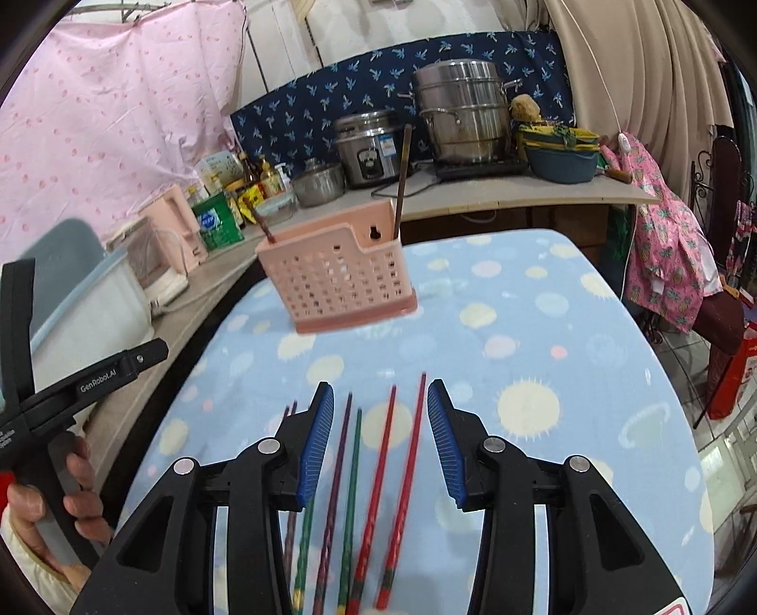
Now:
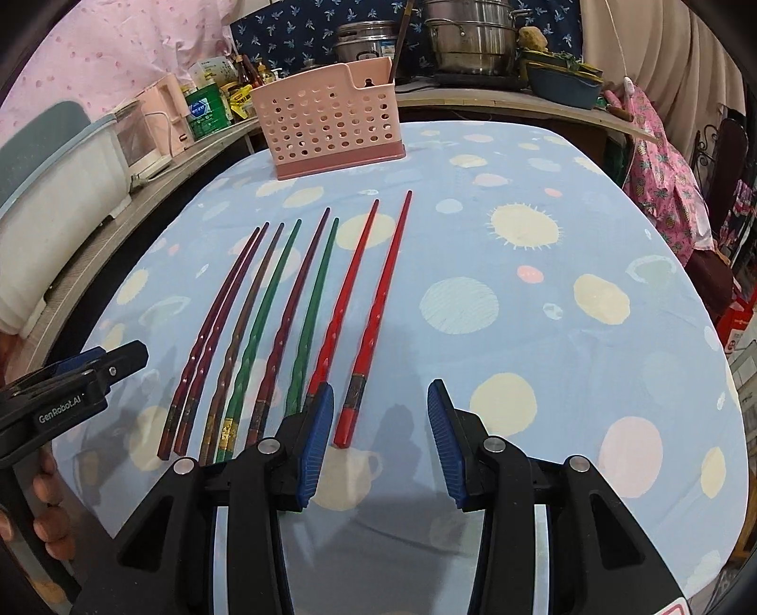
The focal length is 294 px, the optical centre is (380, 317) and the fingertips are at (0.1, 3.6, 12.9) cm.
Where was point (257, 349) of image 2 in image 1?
[310, 541]
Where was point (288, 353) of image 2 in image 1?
[335, 546]
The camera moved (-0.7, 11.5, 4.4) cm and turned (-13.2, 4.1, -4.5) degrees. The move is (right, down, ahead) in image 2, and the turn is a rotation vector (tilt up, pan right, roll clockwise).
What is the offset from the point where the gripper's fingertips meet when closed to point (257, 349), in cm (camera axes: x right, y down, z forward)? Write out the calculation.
Match in image 1: (310, 541)
Lens distortion: too large to triangulate
Depth ≈ 18.2 cm
Right of the camera ≈ -8.1 cm
Down from the camera ≈ 2.1 cm
From the fingertips = (right, down, depth) − fingertips = (-8.1, 2.1, 18.2) − (0.1, 3.6, 12.9) = (-8.2, -1.5, 5.3) cm
Between the fingers? no
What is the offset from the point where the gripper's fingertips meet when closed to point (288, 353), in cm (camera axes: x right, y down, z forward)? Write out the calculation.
Match in image 1: (335, 546)
Lens distortion: too large to triangulate
Depth ≈ 17.7 cm
Right of the camera ≈ -5.8 cm
Down from the camera ≈ 2.2 cm
From the fingertips = (right, down, depth) − fingertips = (-5.8, 2.2, 17.7) − (0.1, 3.6, 12.9) = (-5.9, -1.4, 4.8) cm
Between the fingers? no
